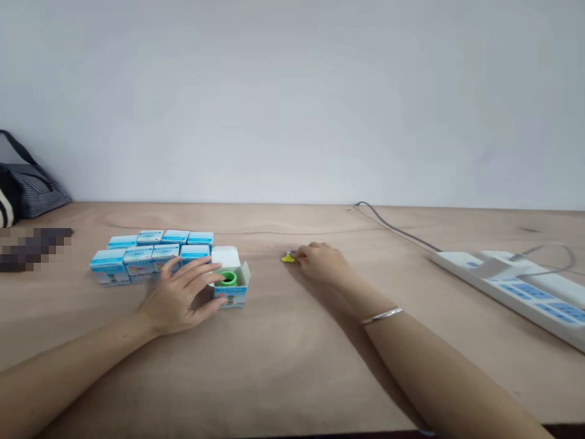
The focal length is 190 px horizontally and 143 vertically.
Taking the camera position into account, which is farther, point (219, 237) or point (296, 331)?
point (219, 237)

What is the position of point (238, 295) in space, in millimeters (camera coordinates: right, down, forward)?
(-75, 145, 274)

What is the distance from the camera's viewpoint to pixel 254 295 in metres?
0.320

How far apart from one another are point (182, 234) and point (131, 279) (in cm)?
13.5

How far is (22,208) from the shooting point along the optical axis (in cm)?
30.2

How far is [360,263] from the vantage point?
489 millimetres

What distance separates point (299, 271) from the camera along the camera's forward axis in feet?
1.328

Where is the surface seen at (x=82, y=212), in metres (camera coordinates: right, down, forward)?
(-0.578, -0.023, 0.390)

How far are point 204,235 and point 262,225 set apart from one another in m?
0.220

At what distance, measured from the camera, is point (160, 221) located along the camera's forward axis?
1.481 feet

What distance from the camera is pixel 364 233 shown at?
24.82 inches

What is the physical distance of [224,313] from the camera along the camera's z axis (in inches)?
10.95

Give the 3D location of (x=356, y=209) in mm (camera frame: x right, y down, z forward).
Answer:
(201, -46, 793)

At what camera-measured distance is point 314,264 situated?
1.199 feet

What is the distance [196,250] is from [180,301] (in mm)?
116

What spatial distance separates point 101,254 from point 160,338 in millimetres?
188

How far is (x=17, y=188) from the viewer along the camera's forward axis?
0.900 feet

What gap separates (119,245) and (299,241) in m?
0.397

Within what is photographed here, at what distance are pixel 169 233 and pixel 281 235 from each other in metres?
0.282
